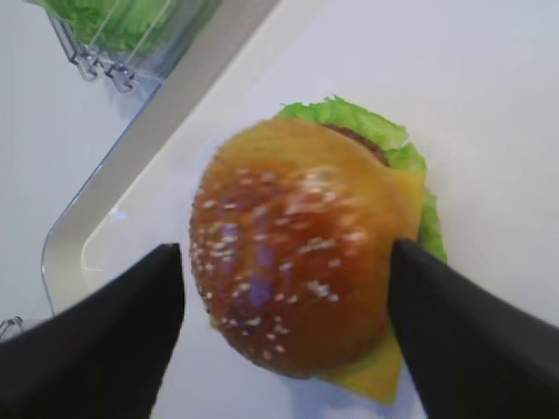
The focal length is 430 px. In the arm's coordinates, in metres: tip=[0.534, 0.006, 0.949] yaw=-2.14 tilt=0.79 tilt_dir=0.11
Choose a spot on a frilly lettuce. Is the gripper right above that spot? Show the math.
Frilly lettuce: at (349, 118)
Spot straight below the gripper: (294, 288)
Offset right in the image ≈ -0.001 m
Offset up in the image ≈ 0.070 m
Image right, in the arm's axes = (cos(yaw), sin(yaw)) = (cos(-2.14), sin(-2.14)) = (-0.539, -0.842)
Image up, in the arm's axes = (-sin(yaw), cos(yaw)) = (0.842, -0.539)
Move = offset right × image right + offset up × image up = -0.001 × (-0.539, -0.842) + 0.070 × (0.842, -0.539) = (0.059, -0.037) m
Goal = tip + move = (0.534, 0.006) + (0.059, -0.037) = (0.593, -0.031) m
Length of the move = √(0.059² + (-0.037)²) = 0.070 m
Lined up (within 0.02 m)? 0.070 ≥ 0.02, so no
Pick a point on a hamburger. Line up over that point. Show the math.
Hamburger: at (288, 210)
Spot straight below the gripper: (294, 288)
Offset right in the image ≈ -0.001 m
Offset up in the image ≈ 0.023 m
Image right, in the arm's axes = (cos(yaw), sin(yaw)) = (cos(-2.14), sin(-2.14)) = (-0.539, -0.842)
Image up, in the arm's axes = (-sin(yaw), cos(yaw)) = (0.842, -0.539)
Move = offset right × image right + offset up × image up = -0.001 × (-0.539, -0.842) + 0.023 × (0.842, -0.539) = (0.020, -0.012) m
Goal = tip + move = (0.534, 0.006) + (0.020, -0.012) = (0.554, -0.006) m
Length of the move = √(0.020² + (-0.012)²) = 0.023 m
Lined up before the move (within 0.02 m)? 0.023 ≥ 0.02, so no
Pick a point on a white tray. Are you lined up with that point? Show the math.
White tray: at (79, 253)
Spot straight below the gripper: (294, 288)
Offset right in the image ≈ -0.243 m
Offset up in the image ≈ 0.026 m
Image right, in the arm's axes = (cos(yaw), sin(yaw)) = (cos(-2.14), sin(-2.14)) = (-0.539, -0.842)
Image up, in the arm's axes = (-sin(yaw), cos(yaw)) = (0.842, -0.539)
Move = offset right × image right + offset up × image up = -0.243 × (-0.539, -0.842) + 0.026 × (0.842, -0.539) = (0.153, 0.191) m
Goal = tip + move = (0.534, 0.006) + (0.153, 0.191) = (0.687, 0.197) m
Length of the move = √(0.153² + 0.191²) = 0.245 m
Lined up (within 0.02 m)? 0.245 ≥ 0.02, so no
